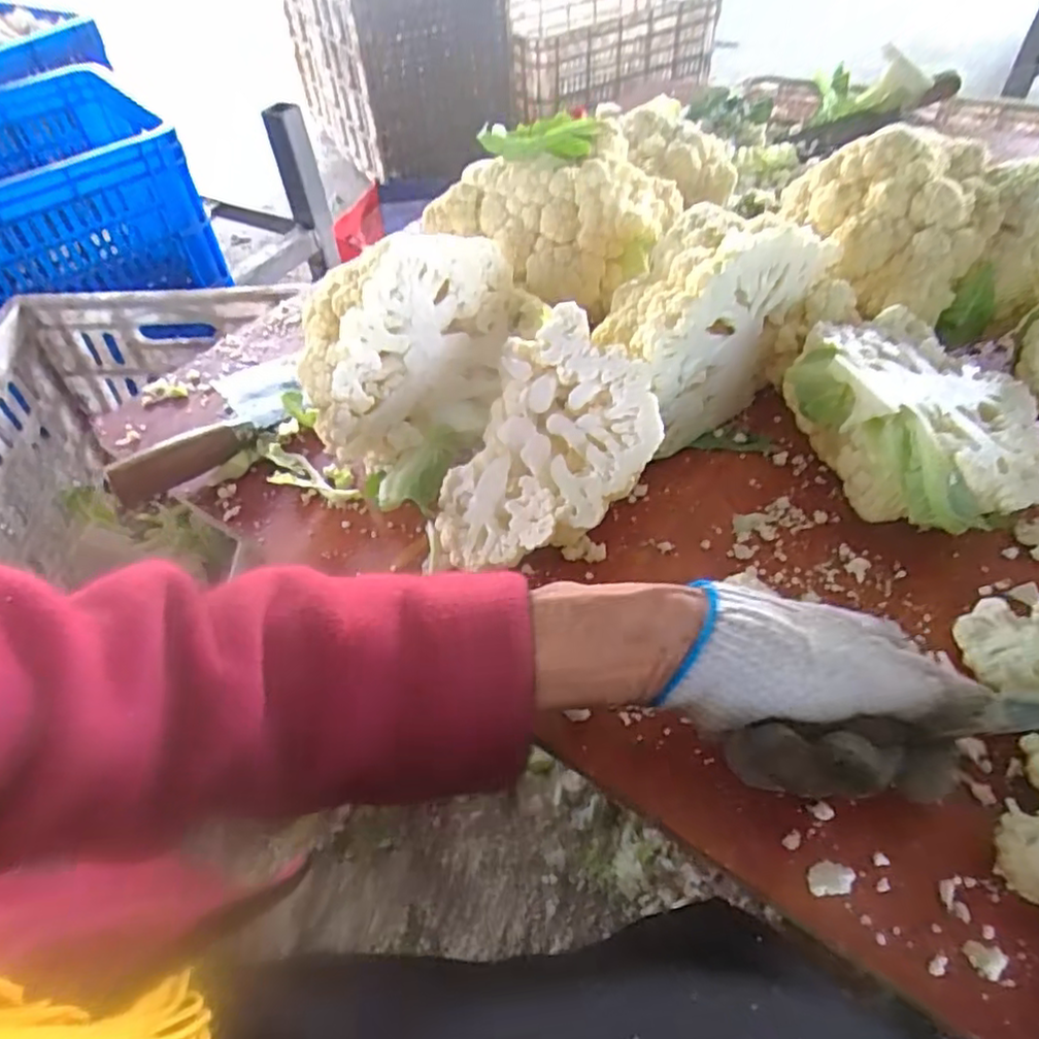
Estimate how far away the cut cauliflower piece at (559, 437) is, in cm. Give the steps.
Endpoints: (574, 303), (454, 569)
Physical size ~ 18.0 cm
Size in the image = sqrt((574 - 454)**2 + (569 - 303)**2) = 292 px
Focal length ~ 710 px
Depth = focal length * physical size / size in the image = 710 * 18.0 / 292 = 43.8 cm
